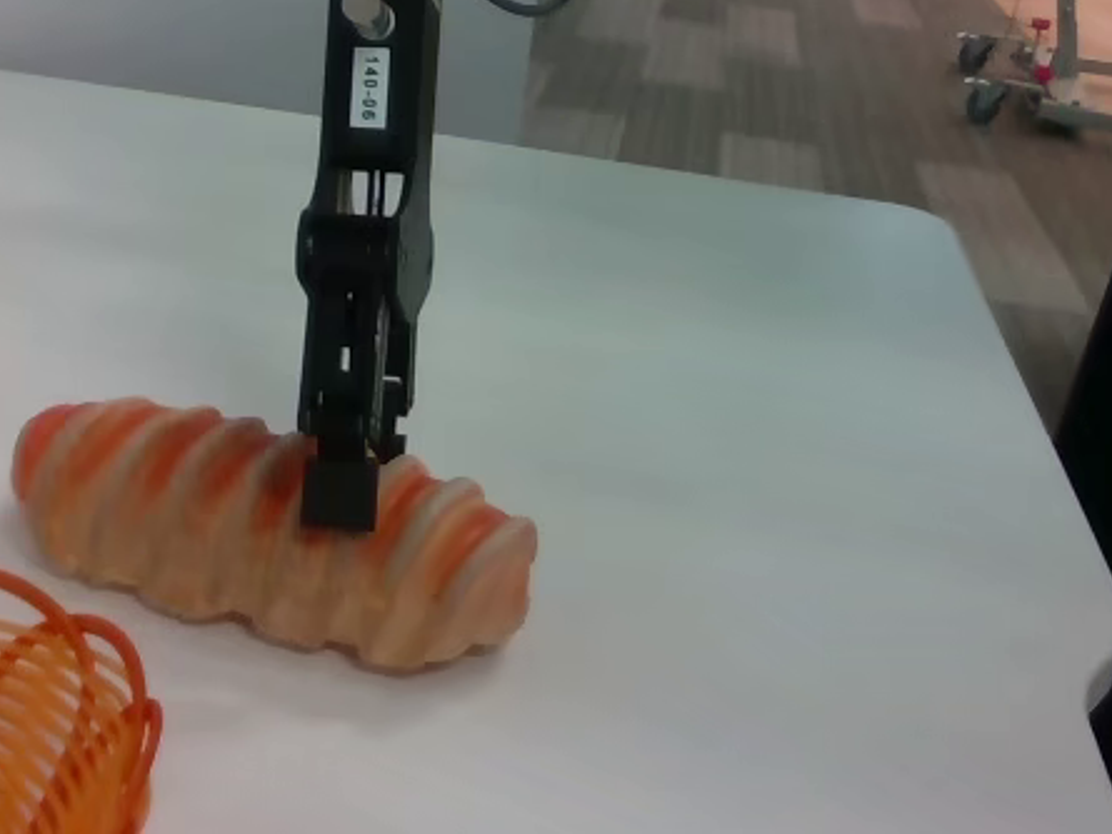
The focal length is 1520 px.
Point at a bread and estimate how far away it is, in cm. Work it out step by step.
Pixel: (268, 530)
Endpoints: (13, 469), (527, 597)
Span in pixels = √((527 − 13)² + (597 − 469)²) = 530 px
True span ≈ 14.0 cm
Depth = focal length × true span / span in pixels = 1520 × 14.0 / 530 = 40.2 cm
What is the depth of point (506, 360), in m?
0.556
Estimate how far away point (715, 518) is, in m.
0.467
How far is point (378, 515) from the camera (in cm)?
38.1
